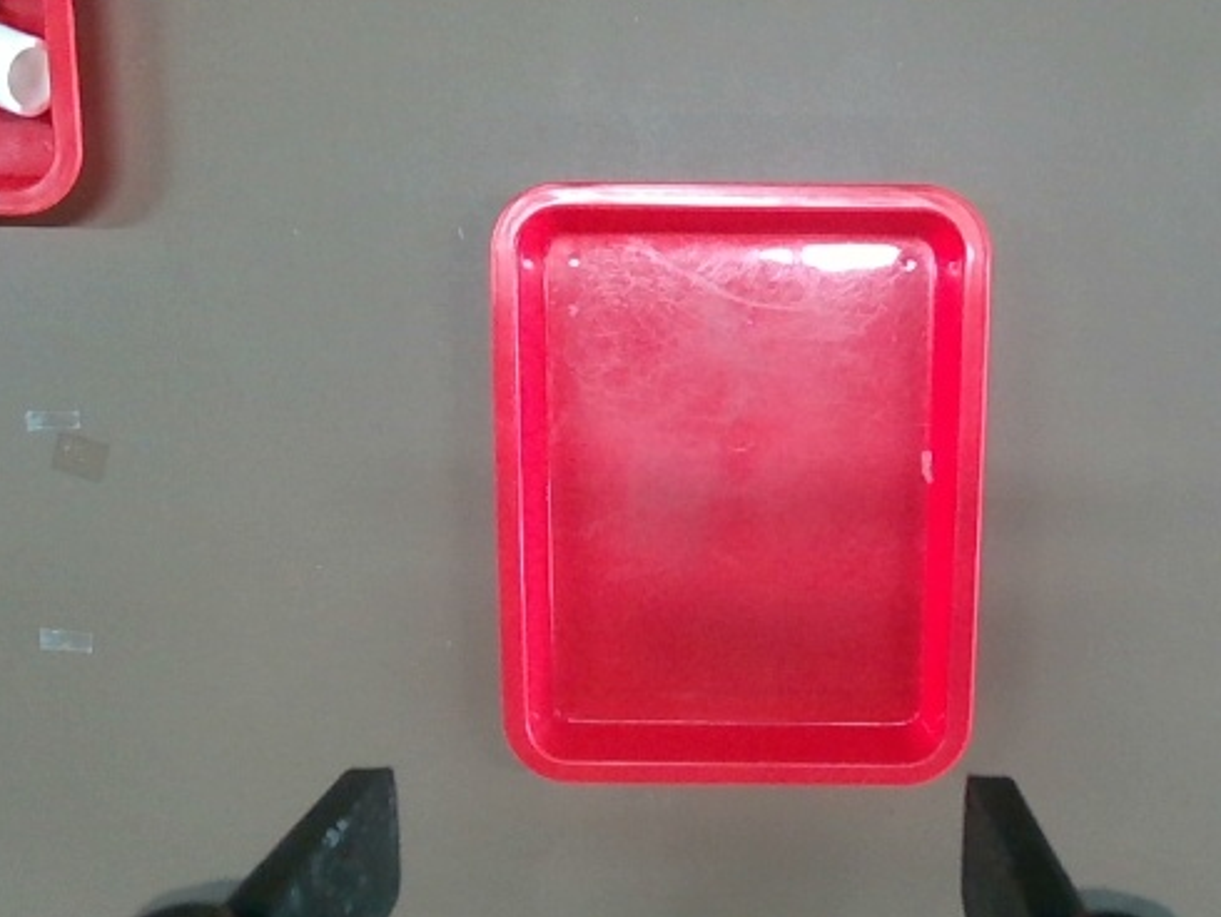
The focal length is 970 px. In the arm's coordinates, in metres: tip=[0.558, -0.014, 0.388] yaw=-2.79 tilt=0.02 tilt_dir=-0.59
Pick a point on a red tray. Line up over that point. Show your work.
Red tray: pixel (733, 479)
Going straight down, the gripper lands at: (736, 480)
Error right in the picture ≈ -0.001 m
Error up in the picture ≈ 0.000 m
Picture right, in the arm's axes = (cos(yaw), sin(yaw)) = (cos(-2.79), sin(-2.79)) = (-0.939, -0.344)
Picture up, in the arm's axes = (-sin(yaw), cos(yaw)) = (0.344, -0.939)
Move = error right × picture right + error up × picture up = -0.001 × (-0.939, -0.344) + 0.000 × (0.344, -0.939) = (0.001, 0.000) m
New position = tip + move = (0.558, -0.014) + (0.001, 0.000) = (0.559, -0.014) m
Length of the move = √(0.001² + 0.000²) = 0.001 m
Lined up already (within 0.02 m)? 0.001 < 0.02, so yes
